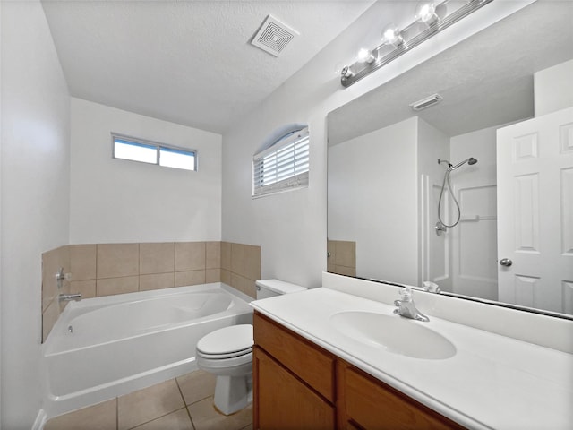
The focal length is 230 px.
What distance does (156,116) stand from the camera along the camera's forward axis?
2650mm

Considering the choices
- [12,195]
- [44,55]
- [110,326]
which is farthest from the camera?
[110,326]

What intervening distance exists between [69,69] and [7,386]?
2153mm

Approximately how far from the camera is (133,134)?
2.58m

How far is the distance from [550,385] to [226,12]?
80.6 inches

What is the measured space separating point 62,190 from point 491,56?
293 cm

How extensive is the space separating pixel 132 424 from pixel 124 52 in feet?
8.15

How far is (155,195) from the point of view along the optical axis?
270 centimetres

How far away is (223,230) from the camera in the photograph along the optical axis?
10.1 feet

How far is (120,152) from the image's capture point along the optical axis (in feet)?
8.42

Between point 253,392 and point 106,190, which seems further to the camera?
point 106,190

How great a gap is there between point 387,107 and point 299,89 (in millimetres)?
842

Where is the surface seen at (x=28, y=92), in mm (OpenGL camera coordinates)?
(-1343, 635, -1205)

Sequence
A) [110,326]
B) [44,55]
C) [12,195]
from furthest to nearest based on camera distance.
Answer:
[110,326], [44,55], [12,195]

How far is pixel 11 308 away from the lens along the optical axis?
39.8 inches

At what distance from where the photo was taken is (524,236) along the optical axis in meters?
0.81

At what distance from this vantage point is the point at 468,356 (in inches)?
27.6

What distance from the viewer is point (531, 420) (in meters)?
0.46

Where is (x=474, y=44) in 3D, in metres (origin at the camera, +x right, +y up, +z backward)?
(0.75, 0.69, -0.93)

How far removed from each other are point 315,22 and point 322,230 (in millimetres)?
1307

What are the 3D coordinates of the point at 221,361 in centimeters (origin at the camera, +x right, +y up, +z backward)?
(-40, -91, -144)

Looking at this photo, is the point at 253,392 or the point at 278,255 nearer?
the point at 253,392

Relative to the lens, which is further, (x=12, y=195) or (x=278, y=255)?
(x=278, y=255)
